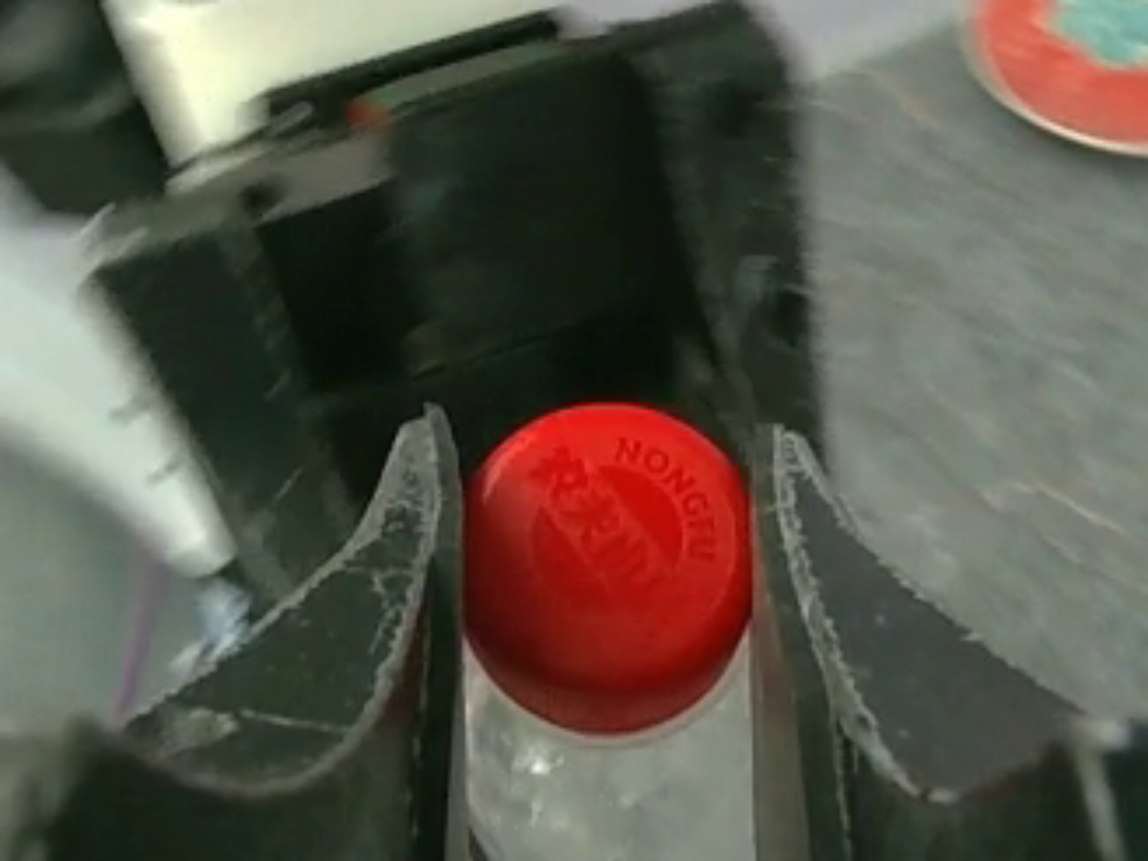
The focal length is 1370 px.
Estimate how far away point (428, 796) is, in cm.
7.7
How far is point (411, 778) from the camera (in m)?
0.072
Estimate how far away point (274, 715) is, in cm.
7.7
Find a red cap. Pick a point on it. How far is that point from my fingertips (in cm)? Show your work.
Where the fingertips would meet: at (630, 463), depth ≈ 14.9 cm
Red cap: at (603, 575), depth ≈ 13.4 cm
Forward = object depth - fingertip depth = 13.4 - 14.9 = -1.5 cm
Right of the fingertips ≈ -0.2 cm
Down from the fingertips ≈ 0.9 cm
Straight-line distance = sqrt(forward^2 + right^2 + down^2) = sqrt((-1.5)^2 + (-0.2)^2 + 0.9^2) = 1.8 cm
